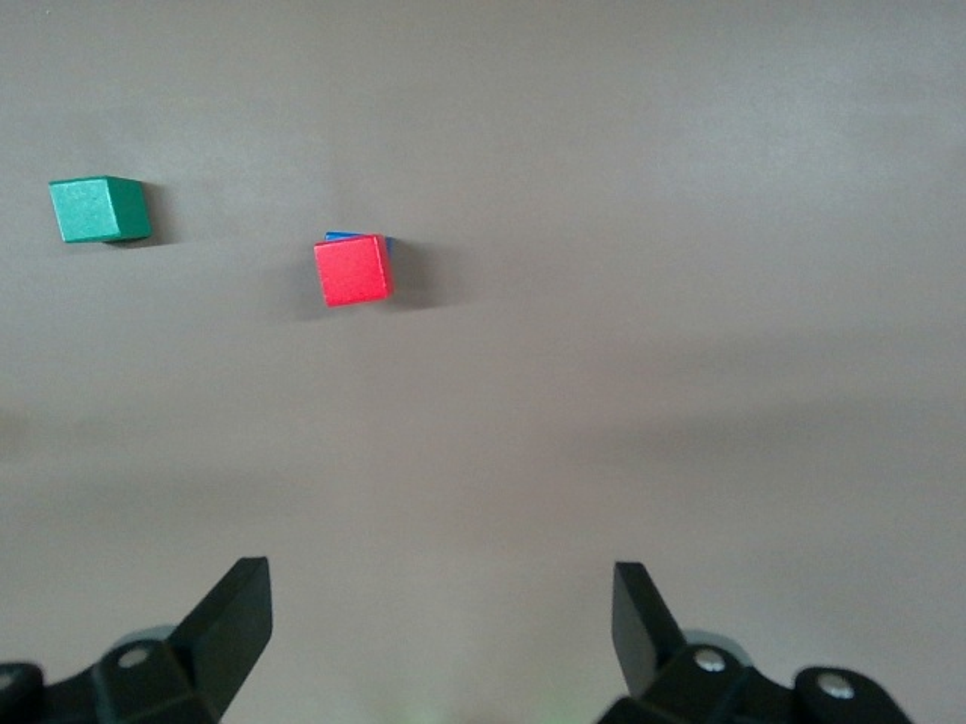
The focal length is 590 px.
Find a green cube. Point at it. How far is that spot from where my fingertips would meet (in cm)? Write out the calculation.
Where the fingertips would meet: at (448, 576), depth ≈ 16.4 cm
Green cube: at (98, 207), depth ≈ 48.0 cm
Forward = object depth - fingertip depth = 48.0 - 16.4 = 31.6 cm
Right of the fingertips ≈ -31.1 cm
Down from the fingertips ≈ -19.0 cm
Distance = √(forward² + right² + down²) = √(31.6² + (-31.1)² + (-19.0)²) = 48.2 cm
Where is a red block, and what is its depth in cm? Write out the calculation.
Position in the image: (353, 264)
Opposite edges: (319, 275), (388, 265)
Size in pixels = √((388 - 319)² + (275 - 265)²) = 70 px
True size ≈ 5.4 cm
Distance = focal length · true size / size in pixels = 590 · 5.4 / 70 = 45.5 cm
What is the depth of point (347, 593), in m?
0.606
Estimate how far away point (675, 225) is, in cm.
53.9
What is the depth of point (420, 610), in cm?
61.1
